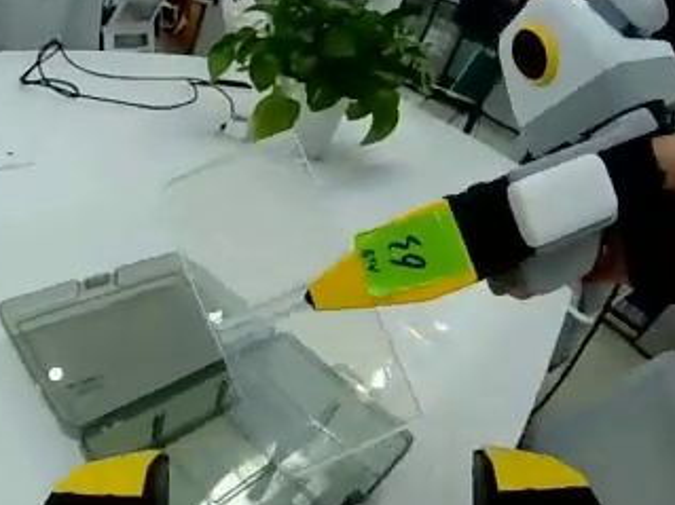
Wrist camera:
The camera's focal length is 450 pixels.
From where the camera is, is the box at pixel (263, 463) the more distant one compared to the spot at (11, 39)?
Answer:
No
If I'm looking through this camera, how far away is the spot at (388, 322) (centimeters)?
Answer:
Around 43.0 cm
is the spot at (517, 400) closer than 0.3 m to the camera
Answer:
No
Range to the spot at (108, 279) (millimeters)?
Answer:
Around 291 mm
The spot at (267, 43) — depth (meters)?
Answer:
Around 0.607 m
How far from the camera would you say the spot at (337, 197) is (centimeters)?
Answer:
Around 64.7 cm
